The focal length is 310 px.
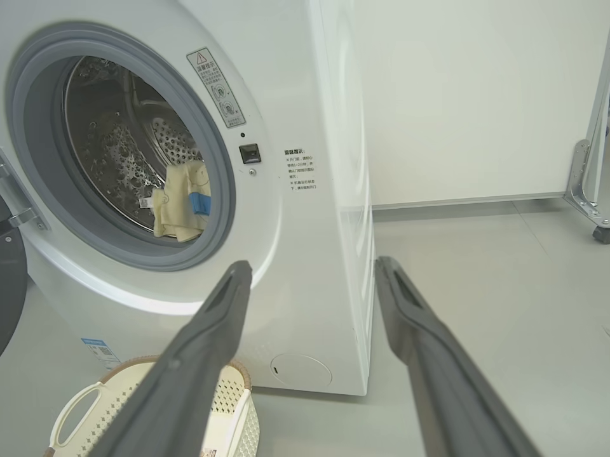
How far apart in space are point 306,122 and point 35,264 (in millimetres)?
558

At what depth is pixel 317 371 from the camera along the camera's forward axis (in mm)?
524

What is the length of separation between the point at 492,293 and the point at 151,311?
727mm

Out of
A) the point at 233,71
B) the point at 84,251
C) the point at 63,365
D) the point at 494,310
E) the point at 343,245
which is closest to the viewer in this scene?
the point at 233,71

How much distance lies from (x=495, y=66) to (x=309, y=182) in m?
0.72

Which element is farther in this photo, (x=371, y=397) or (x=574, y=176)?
(x=574, y=176)

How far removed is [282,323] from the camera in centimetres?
47.9

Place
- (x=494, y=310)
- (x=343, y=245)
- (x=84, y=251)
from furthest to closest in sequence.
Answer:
(x=494, y=310)
(x=84, y=251)
(x=343, y=245)

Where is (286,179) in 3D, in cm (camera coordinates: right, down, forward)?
(-2.0, -5.5, 35.2)

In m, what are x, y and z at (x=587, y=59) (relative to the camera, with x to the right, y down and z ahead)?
(0.692, -0.415, 0.711)

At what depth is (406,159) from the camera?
0.91 m

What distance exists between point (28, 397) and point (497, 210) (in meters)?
1.38

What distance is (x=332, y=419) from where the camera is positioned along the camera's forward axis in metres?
0.54

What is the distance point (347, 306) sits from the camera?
1.415 ft

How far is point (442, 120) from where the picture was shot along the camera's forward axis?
84.0 cm

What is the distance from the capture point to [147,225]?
1.924 feet

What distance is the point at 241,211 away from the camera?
41.5cm

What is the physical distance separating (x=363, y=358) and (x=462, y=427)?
493mm

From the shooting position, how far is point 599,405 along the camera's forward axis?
1.549ft

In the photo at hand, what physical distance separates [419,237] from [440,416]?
37.97 inches

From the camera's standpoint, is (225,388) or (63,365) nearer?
(225,388)

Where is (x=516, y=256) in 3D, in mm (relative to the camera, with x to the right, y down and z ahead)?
(562, 73, 809)

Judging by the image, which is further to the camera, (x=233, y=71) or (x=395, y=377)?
(x=395, y=377)
